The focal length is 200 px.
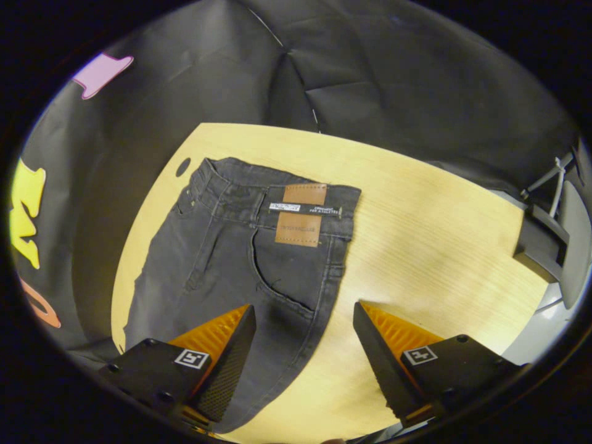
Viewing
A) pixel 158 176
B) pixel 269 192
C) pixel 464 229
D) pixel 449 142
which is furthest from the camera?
pixel 449 142

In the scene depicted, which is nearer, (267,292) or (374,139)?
(267,292)

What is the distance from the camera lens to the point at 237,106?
51.4cm

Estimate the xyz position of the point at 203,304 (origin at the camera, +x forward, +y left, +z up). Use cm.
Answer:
(20.5, 11.5, -11.4)

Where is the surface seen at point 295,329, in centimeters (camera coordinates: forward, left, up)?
(14.8, 0.1, -10.5)

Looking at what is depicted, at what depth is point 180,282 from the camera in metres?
0.239

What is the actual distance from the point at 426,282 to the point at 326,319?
8.9cm

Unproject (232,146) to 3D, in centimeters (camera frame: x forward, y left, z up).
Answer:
(32.1, 11.4, 15.5)

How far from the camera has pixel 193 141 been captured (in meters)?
0.435

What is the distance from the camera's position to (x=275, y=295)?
16.7 centimetres

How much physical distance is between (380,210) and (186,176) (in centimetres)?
38.0

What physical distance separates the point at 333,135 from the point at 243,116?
0.454 m

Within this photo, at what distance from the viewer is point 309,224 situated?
17.6 centimetres

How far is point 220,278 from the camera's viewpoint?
20.4cm

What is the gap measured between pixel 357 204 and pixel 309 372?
184mm

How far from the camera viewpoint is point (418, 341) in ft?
0.233

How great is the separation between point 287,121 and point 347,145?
587 millimetres

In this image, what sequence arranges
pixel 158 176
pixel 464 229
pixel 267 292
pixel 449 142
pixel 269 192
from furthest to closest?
pixel 449 142 → pixel 158 176 → pixel 269 192 → pixel 267 292 → pixel 464 229

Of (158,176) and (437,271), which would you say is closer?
(437,271)

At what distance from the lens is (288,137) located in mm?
263

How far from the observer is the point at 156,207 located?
389mm

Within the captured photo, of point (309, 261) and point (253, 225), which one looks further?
point (253, 225)

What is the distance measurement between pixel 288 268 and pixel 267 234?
4.5 cm
